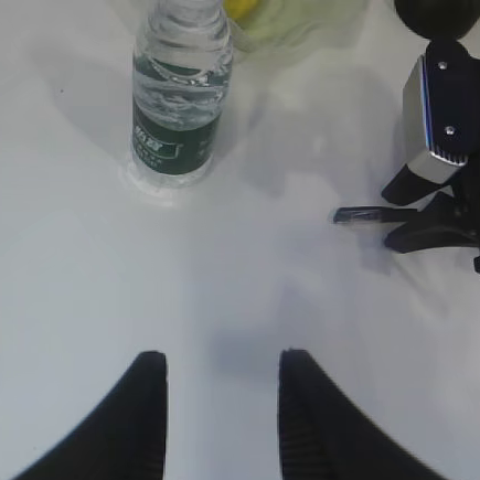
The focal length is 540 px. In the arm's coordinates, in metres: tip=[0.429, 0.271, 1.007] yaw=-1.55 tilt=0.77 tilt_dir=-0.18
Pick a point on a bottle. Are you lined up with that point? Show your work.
Bottle: pixel (183, 55)
Going straight down, the gripper lands at: (146, 438)
Offset right in the picture ~ -0.001 m
Offset up in the picture ~ 0.185 m
Picture right, in the arm's axes = (cos(yaw), sin(yaw)) = (cos(-1.55), sin(-1.55)) = (0.021, -1.000)
Picture up, in the arm's axes = (-sin(yaw), cos(yaw)) = (1.000, 0.021)
Move = offset right * picture right + offset up * picture up = -0.001 * (0.021, -1.000) + 0.185 * (1.000, 0.021) = (0.185, 0.005) m
New position = tip + move = (0.429, 0.271) + (0.185, 0.005) = (0.614, 0.276) m
Distance to move = sqrt(0.185**2 + 0.005**2) = 0.185 m
Lined up (within 0.02 m)? 0.185 >= 0.02, so no
